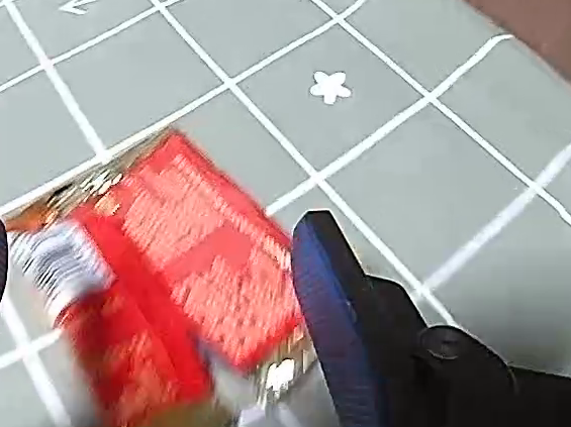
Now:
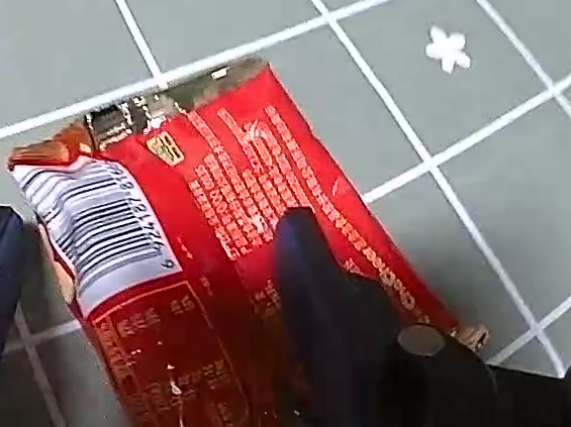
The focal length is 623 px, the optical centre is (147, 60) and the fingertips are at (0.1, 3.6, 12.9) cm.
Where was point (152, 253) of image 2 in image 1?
[97, 275]
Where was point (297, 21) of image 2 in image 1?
[205, 92]
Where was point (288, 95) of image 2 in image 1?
[196, 148]
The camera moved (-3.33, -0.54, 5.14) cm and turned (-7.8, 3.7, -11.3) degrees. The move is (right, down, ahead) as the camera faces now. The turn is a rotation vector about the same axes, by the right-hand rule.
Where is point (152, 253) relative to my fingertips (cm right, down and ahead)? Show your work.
Same point in image 1: (97, 275)
Lens distortion: small
Without the rotation = (97, 275) rotated by (7.8, -3.7, 11.3) degrees = (27, 169)
Disparity in x = 27 - 152 = -125 px
Pixels from centre = 27 - 147 = -120 px
Depth = (focal length * move right - pixels from centre * move ahead) / disparity = (623 * (-3.33) - (-120) * 5.14) / (-125) = (-2074.59 - (-616.8)) / (-125) = -1457.79 / (-125) = 11.7 cm
Right of the camera = (x - centre x) * depth / focal length = (152 - 147) * 11.7 / 623 = 0.1 cm
Down from the camera = (y - centre y) * depth / focal length = (253 - 60) * 11.7 / 623 = 3.6 cm
Offset = (right, down, depth) - fingertips = (0.1, 3.6, 11.7) - (0.1, 3.6, 12.9) = (0.0, 0.0, -1.2) cm
If I closed now, would that point be between the fingertips? yes
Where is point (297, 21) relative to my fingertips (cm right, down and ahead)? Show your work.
Same point in image 1: (205, 92)
Lens distortion: small
Without the rotation = (205, 92) rotated by (7.8, -3.7, 11.3) degrees = (166, 14)
Disparity in x = 166 - 297 = -131 px
Pixels from centre = 166 - 147 = 19 px
Depth = (focal length * move right - pixels from centre * move ahead) / disparity = (623 * (-3.33) - 19 * 5.14) / (-131) = (-2074.59 - 97.66) / (-131) = -2172.25 / (-131) = 16.6 cm
Right of the camera = (x - centre x) * depth / focal length = (297 - 147) * 16.6 / 623 = 4.0 cm
Down from the camera = (y - centre y) * depth / focal length = (21 - 60) * 16.6 / 623 = -1.0 cm
Offset = (right, down, depth) - fingertips = (4.0, -1.0, 16.6) - (0.1, 3.6, 12.9) = (3.9, -4.6, 3.7) cm
If I closed now, would that point be between the fingertips? no
